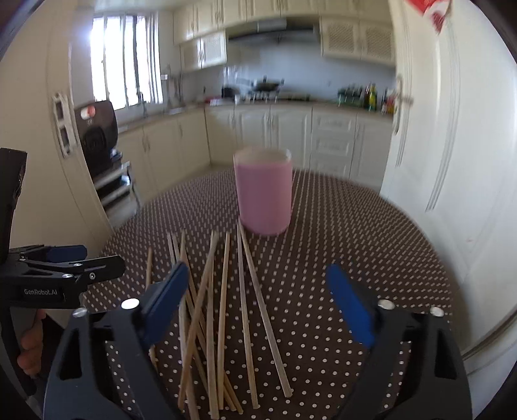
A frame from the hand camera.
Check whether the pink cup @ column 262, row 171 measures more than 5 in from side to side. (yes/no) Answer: no
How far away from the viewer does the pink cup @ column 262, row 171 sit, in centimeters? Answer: It's 23.5 cm away.
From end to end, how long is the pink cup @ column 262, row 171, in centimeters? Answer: 12.8 cm, roughly.
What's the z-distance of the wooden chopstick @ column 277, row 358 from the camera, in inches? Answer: The wooden chopstick @ column 277, row 358 sits about 5.7 in away.
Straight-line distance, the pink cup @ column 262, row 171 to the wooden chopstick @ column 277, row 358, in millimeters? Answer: I'd say 201 mm.
